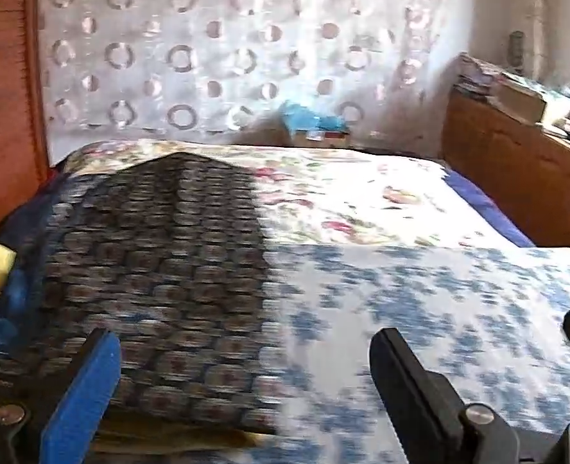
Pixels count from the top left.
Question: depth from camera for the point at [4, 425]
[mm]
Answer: 59mm

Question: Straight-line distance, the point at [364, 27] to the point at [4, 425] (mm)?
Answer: 2187mm

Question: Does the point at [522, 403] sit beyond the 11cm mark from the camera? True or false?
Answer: true

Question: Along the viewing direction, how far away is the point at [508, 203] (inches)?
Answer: 69.5in

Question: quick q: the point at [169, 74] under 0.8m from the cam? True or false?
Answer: false

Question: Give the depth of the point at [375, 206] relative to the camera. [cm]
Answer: 111.8cm

